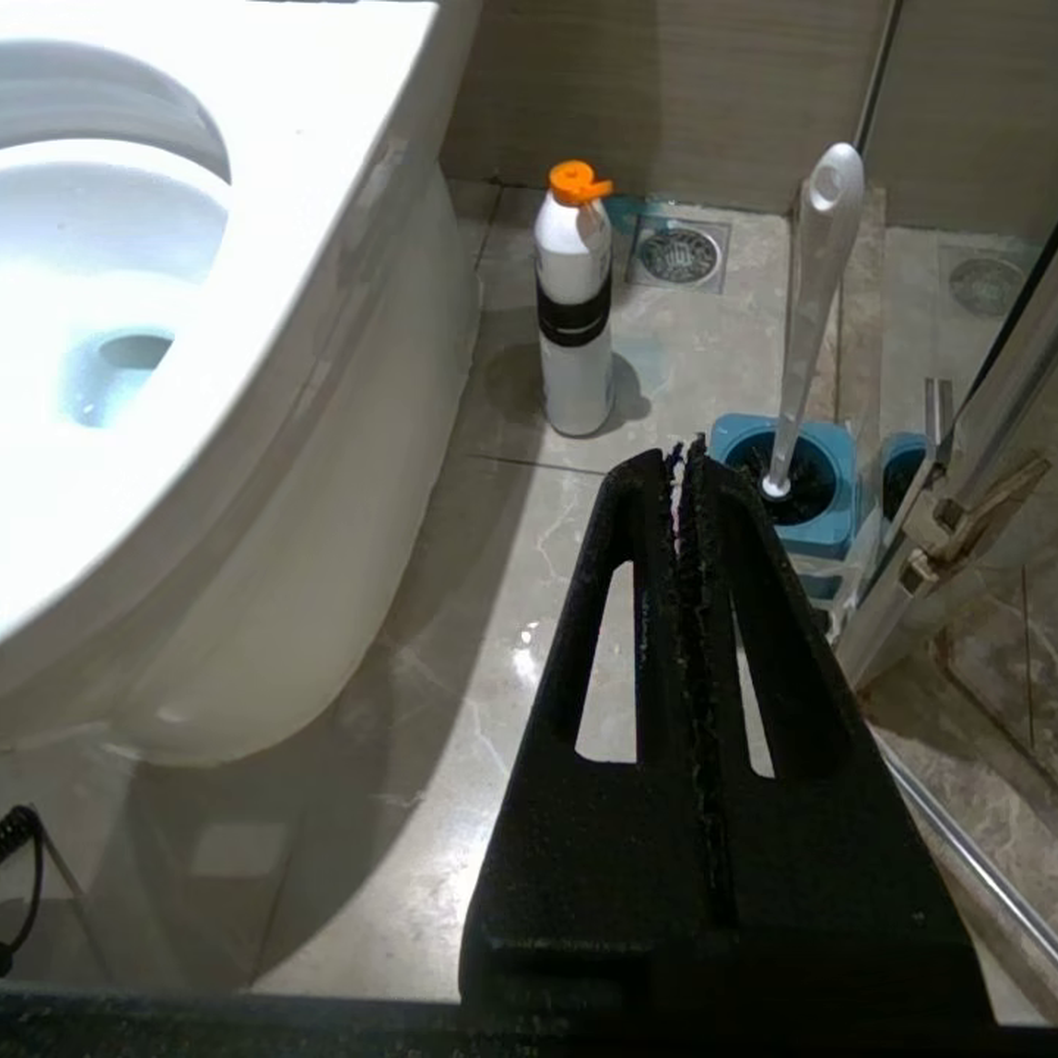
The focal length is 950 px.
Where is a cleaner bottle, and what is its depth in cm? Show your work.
Location: (570, 222)
Opposite edges: (537, 298), (611, 298)
Apparent size = 611 - 537 = 74 px
True size ≈ 5.7 cm
Distance from the camera = focal length * true size / apparent size = 950 * 5.7 / 74 = 73.2 cm
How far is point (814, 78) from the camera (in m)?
0.879
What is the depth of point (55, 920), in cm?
68.6
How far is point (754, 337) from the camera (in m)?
0.945
